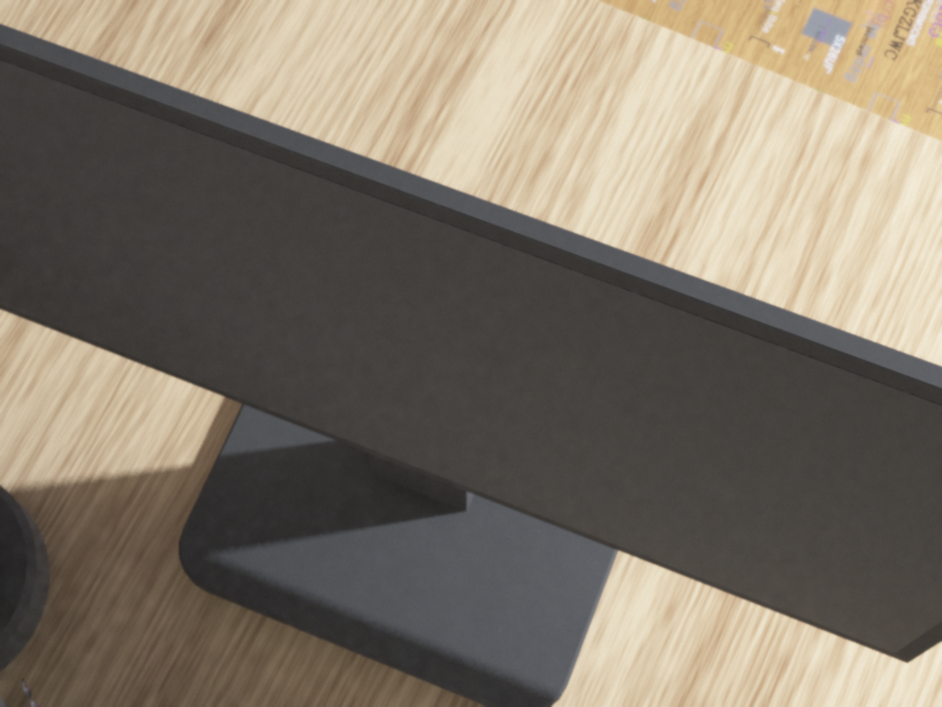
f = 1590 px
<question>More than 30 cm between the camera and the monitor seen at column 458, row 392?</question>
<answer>Yep</answer>
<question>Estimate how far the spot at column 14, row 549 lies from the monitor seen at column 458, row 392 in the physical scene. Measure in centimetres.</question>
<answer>30.6 cm</answer>
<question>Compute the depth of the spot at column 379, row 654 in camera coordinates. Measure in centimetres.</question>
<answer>82.6 cm</answer>
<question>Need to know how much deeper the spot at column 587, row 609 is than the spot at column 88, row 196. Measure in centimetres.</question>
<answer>23.7 cm</answer>
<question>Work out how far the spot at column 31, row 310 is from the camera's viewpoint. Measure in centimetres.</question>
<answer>78.4 cm</answer>
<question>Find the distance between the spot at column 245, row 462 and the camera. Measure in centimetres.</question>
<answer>86.2 cm</answer>
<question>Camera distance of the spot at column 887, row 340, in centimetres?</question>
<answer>89.6 cm</answer>
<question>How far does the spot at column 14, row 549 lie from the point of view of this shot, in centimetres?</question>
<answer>82.0 cm</answer>
